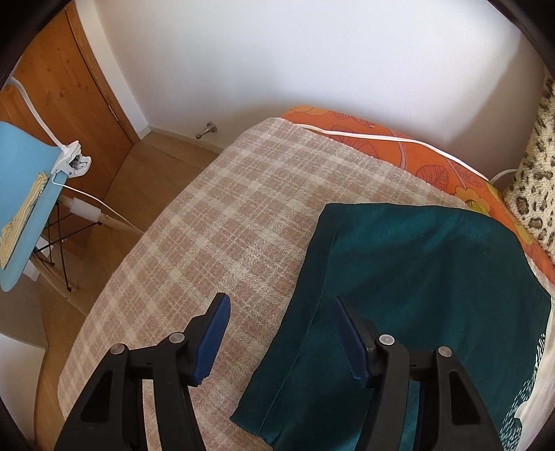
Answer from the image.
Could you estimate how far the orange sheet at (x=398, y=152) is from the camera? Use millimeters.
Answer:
210 mm, roughly.
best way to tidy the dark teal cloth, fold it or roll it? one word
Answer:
Fold
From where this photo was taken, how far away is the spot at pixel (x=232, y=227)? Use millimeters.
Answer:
Somewhere near 187 mm.
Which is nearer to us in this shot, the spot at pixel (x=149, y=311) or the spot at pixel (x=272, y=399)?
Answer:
The spot at pixel (x=272, y=399) is the nearer one.
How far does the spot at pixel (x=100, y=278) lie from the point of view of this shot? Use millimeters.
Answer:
Somewhere near 608 mm.
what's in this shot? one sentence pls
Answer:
Two black robot grippers reach over a bed with a beige checked cover and a dark teal cloth on it, with a light blue chair and a wooden door off to the left.
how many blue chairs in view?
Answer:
Just one
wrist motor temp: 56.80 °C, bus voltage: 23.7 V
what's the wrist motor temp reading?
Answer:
56.80 °C
